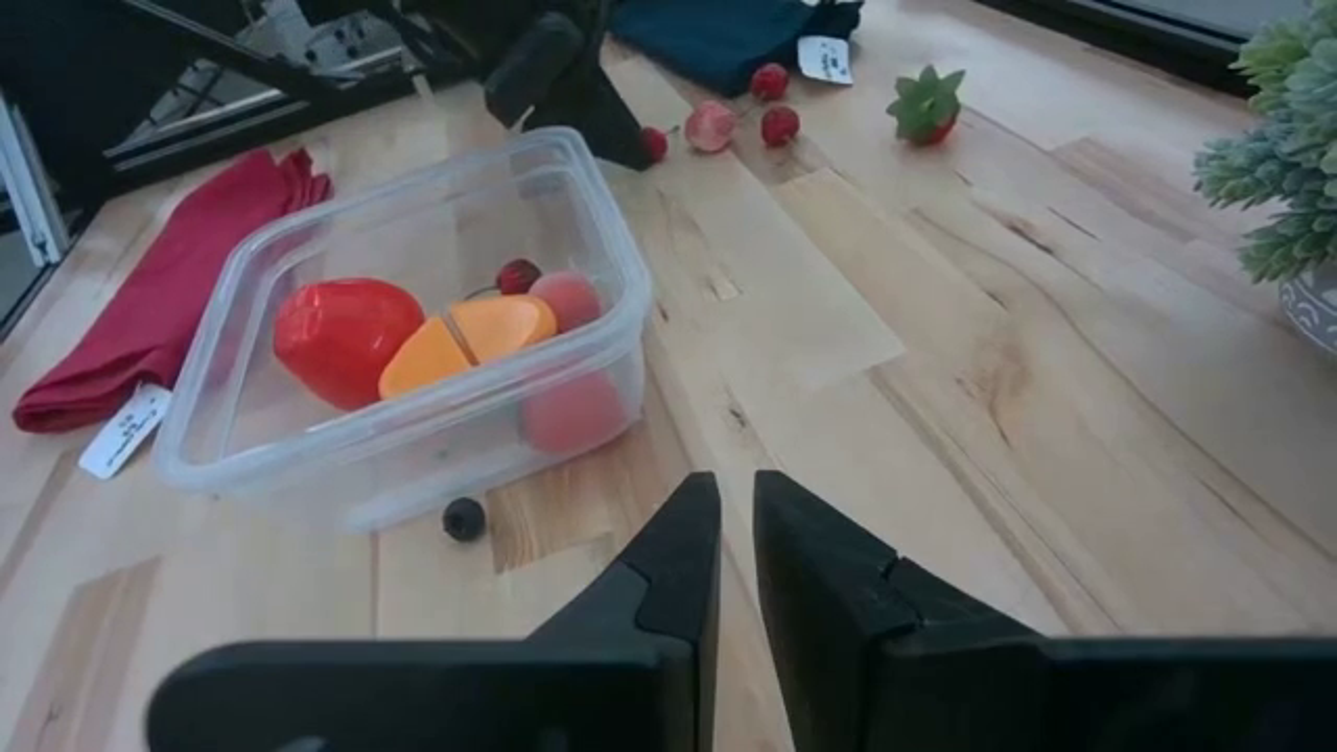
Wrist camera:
The red pepper seen at 345,322 and the strawberry seen at 782,118: which of them is farther from the lens?
The strawberry
how wide would u say the red pepper seen at 345,322 is
Roughly is fine.
5 cm
What is the depth value of the small dark ball seen at 462,519? Roughly is fine.
25 cm
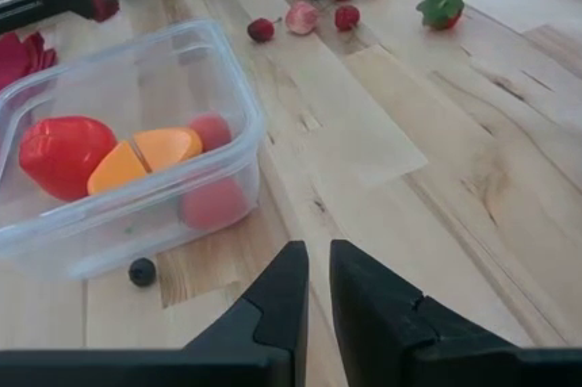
The red pepper seen at 68,142 and the strawberry seen at 441,7: which of them is farther from the lens?
The strawberry
What is the depth value of the small dark ball? Roughly is fine.
25 cm
